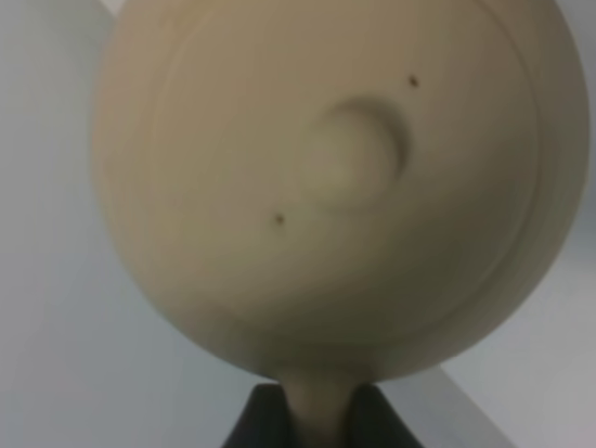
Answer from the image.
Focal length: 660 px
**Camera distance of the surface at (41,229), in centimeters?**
Estimated at 30cm.

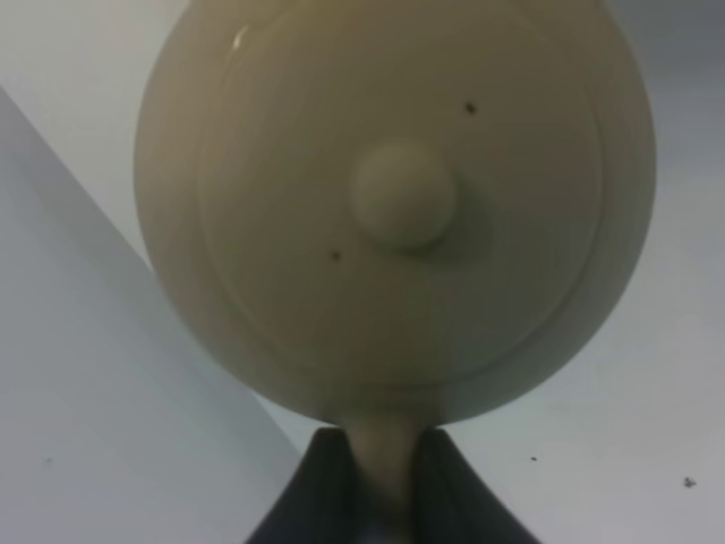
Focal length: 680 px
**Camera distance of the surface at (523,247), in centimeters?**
Estimated at 10cm.

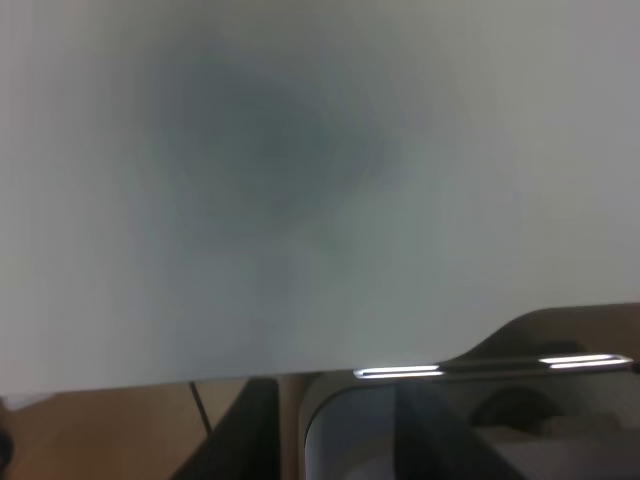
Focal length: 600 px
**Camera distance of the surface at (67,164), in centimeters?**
Estimated at 29cm.

